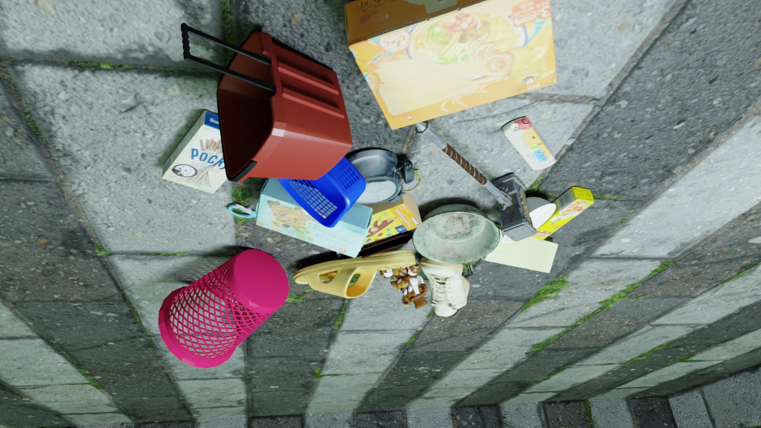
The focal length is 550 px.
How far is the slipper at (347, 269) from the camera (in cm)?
109.8
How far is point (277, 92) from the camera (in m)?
0.534
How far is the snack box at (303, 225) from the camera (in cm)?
85.6
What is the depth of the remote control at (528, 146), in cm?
81.6
